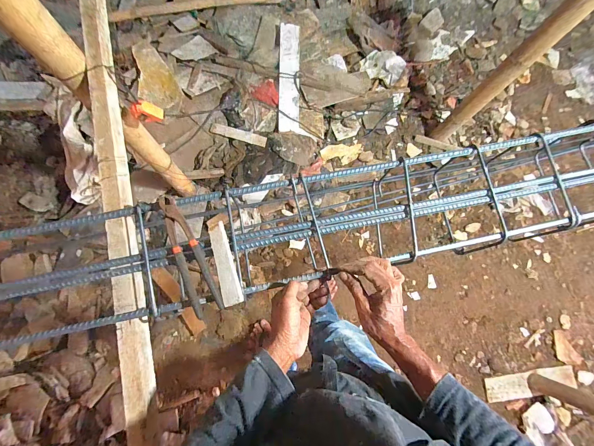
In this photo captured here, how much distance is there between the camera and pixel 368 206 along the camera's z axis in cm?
138.6

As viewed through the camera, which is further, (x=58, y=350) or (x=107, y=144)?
(x=58, y=350)

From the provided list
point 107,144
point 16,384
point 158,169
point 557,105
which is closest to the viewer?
point 107,144

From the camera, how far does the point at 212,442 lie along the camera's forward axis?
1.125 feet

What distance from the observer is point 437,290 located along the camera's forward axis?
4.190 ft

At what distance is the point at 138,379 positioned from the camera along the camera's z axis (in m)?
0.47

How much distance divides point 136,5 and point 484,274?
2.15 m

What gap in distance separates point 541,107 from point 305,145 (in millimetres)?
1277

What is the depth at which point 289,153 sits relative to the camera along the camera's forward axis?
4.405 ft

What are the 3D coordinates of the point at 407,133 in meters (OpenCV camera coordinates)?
(0.577, -0.468, 1.483)

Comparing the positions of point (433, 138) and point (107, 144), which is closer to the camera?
point (107, 144)

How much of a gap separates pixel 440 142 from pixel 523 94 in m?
0.54

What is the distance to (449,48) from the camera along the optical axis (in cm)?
160.0

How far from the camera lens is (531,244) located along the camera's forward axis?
1299 millimetres

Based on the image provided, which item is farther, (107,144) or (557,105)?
(557,105)

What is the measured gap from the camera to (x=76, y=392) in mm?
1220

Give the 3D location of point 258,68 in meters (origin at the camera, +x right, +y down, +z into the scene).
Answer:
(-0.189, -0.761, 1.399)

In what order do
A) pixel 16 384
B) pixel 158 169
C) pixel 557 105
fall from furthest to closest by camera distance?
1. pixel 557 105
2. pixel 16 384
3. pixel 158 169

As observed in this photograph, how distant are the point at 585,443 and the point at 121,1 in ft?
9.52

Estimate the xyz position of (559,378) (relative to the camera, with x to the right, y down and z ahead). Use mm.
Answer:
(1089, 643, 1177)

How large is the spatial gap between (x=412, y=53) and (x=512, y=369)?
5.352 feet

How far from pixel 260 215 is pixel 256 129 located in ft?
1.36

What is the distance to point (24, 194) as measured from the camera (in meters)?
1.33
